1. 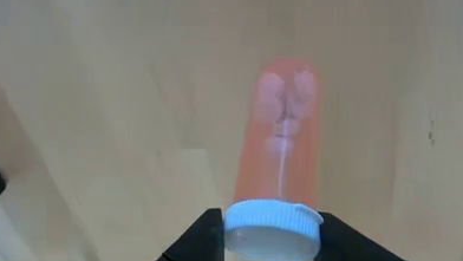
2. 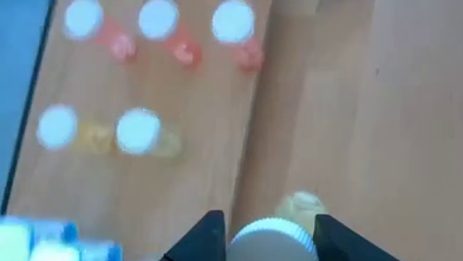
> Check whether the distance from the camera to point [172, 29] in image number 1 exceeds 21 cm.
No
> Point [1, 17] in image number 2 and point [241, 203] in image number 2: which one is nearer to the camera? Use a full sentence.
Looking at point [1, 17] in image number 2 and point [241, 203] in image number 2, the camera sits closer to point [241, 203] in image number 2.
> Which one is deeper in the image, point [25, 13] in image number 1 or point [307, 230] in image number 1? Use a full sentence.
Of point [307, 230] in image number 1 and point [25, 13] in image number 1, the camera is farther from point [25, 13] in image number 1.
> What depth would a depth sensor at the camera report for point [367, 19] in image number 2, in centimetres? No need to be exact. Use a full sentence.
Measured from the camera, point [367, 19] in image number 2 is 34 cm away.
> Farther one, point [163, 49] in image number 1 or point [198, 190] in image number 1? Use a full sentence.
Of the pair point [163, 49] in image number 1 and point [198, 190] in image number 1, the one farther out is point [198, 190] in image number 1.
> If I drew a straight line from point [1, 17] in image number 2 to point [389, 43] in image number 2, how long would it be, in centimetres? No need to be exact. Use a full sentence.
Point [1, 17] in image number 2 and point [389, 43] in image number 2 are 143 cm apart.
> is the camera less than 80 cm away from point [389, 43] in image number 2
Yes
